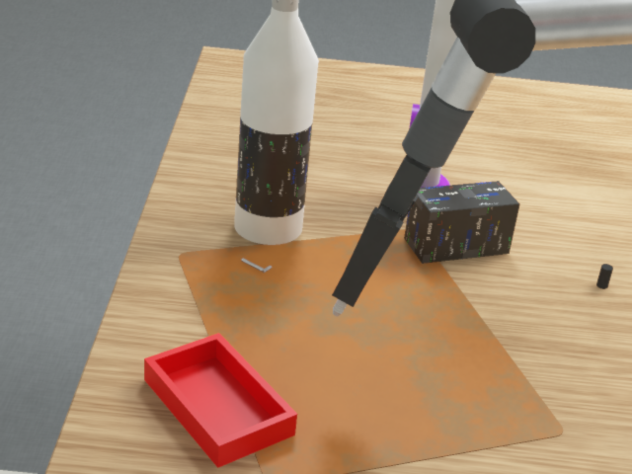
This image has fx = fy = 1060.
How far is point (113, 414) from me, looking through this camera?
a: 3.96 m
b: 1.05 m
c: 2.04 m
b: 1.05 m
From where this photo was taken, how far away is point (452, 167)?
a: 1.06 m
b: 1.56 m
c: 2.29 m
b: 1.56 m
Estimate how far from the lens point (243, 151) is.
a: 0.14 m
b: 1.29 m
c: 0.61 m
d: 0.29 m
b: 1.29 m
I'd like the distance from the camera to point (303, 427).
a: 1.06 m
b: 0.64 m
a: 1.06 m
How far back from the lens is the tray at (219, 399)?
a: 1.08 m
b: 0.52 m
a: 1.08 m
